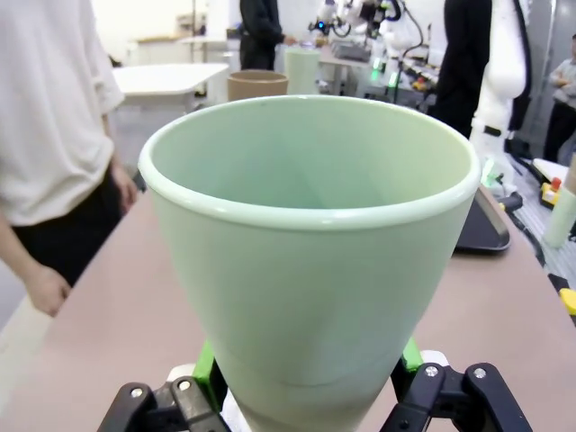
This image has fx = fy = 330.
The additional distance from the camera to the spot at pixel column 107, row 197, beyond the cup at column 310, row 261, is 23 inches.
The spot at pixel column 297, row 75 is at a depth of 29 inches.
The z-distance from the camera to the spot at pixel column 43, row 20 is 15 inches.
